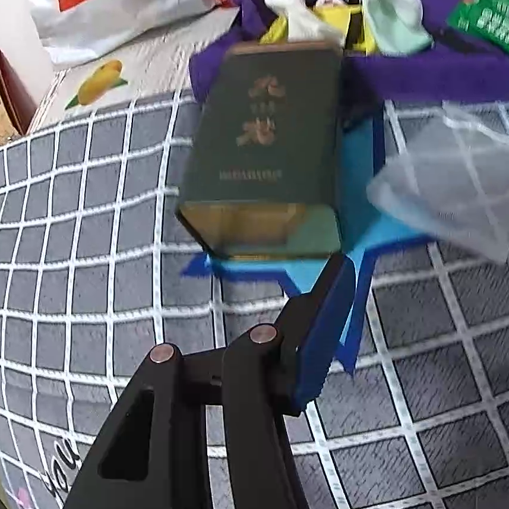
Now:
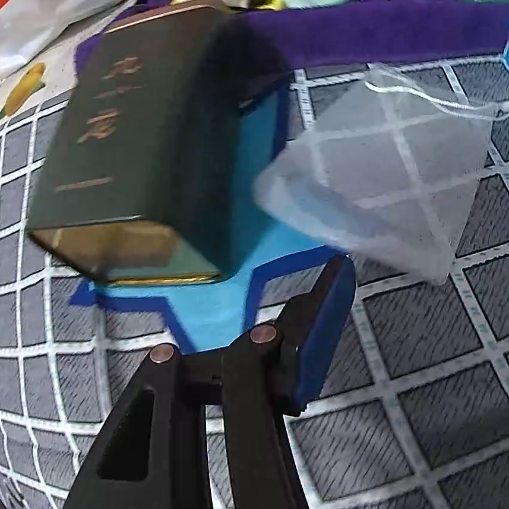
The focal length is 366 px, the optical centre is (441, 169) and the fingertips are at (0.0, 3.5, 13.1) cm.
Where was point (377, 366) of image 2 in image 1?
[458, 318]
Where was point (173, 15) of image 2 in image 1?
[301, 51]
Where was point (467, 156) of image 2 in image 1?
out of view
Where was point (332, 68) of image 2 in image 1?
[412, 101]
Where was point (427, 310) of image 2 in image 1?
[493, 282]
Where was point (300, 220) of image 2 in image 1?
[404, 215]
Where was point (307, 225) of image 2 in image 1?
[409, 219]
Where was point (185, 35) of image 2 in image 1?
[319, 71]
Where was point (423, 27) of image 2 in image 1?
[485, 77]
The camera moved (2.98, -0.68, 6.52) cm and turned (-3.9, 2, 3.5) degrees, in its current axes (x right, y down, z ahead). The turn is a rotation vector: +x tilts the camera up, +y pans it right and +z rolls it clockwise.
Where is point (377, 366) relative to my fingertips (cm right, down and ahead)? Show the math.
Same point in image 1: (458, 318)
Lens distortion: too large to triangulate
Depth ≈ 11.8 cm
Right of the camera ≈ -2.4 cm
Down from the camera ≈ 7.2 cm
Offset = (right, down, depth) - fingertips = (-2.4, 7.2, 11.8) - (0.0, 3.5, 13.1) = (-2.4, 3.7, -1.3) cm
Between the fingers? no
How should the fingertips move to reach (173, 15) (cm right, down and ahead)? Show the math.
Same point in image 1: (301, 51)
Lens distortion: too large to triangulate
Depth ≈ 12.6 cm
Right of the camera ≈ -12.6 cm
Down from the camera ≈ -7.2 cm
Offset = (right, down, depth) - fingertips = (-12.6, -7.2, 12.6) - (0.0, 3.5, 13.1) = (-12.6, -10.7, -0.5) cm
Between the fingers? no
